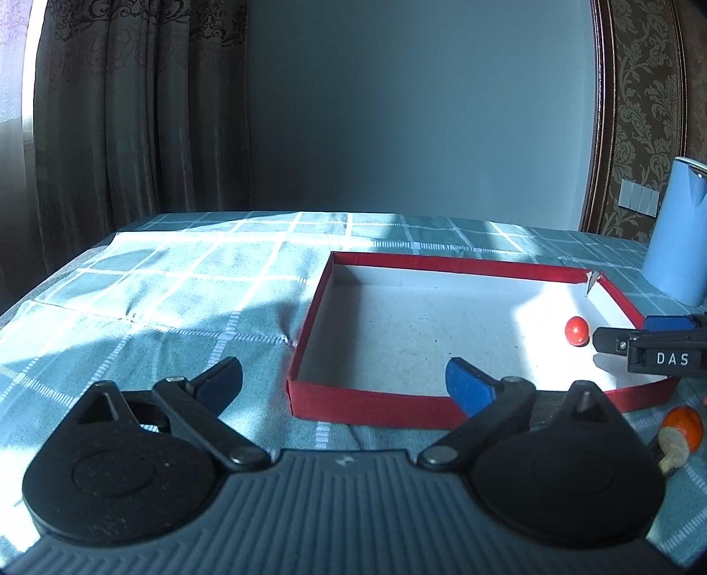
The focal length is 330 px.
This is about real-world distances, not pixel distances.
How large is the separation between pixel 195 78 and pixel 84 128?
1.524ft

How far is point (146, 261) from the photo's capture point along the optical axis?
0.38m

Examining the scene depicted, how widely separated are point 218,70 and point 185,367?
111.0cm

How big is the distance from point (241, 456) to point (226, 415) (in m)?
0.14

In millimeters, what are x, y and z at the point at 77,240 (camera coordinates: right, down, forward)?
(-683, -102, 635)

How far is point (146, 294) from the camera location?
30.6cm

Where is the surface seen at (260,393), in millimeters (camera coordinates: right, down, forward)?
(-55, 74, 203)

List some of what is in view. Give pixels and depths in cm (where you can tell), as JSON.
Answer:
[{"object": "red-rimmed white tray", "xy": [305, 336], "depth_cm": 22.2}, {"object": "tall light blue jug", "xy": [678, 230]}, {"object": "orange fruit", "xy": [685, 427]}, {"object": "red cherry tomato", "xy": [577, 331], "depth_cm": 23.9}]

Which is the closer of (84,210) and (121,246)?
(121,246)

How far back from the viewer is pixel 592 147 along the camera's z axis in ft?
2.42

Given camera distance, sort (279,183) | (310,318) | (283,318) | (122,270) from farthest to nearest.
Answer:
(279,183)
(122,270)
(283,318)
(310,318)

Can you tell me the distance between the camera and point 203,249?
416mm

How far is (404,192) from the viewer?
108.5 cm

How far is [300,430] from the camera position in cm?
18.1

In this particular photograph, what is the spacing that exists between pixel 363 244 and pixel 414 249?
68 mm

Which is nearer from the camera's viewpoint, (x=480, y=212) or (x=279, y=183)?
(x=480, y=212)

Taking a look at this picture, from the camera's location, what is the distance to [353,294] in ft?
1.06

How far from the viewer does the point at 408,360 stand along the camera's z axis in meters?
0.24
